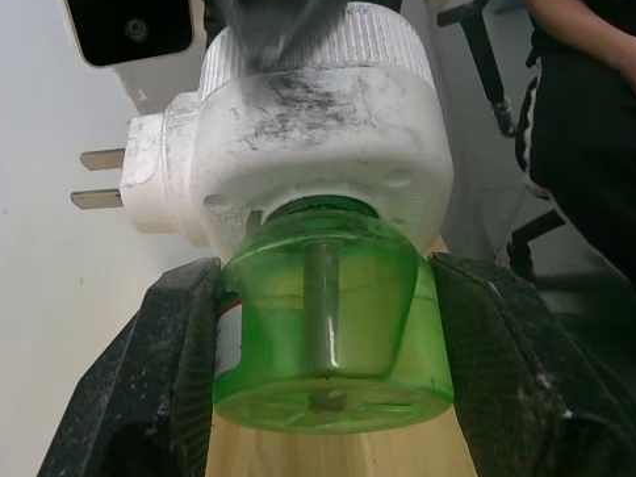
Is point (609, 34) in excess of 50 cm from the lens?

yes

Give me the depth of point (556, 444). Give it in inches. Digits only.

2.4

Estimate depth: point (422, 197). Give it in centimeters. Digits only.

10.0

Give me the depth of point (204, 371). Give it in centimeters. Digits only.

7.6

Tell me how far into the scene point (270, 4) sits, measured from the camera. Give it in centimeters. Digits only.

10.1

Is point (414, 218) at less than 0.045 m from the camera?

no

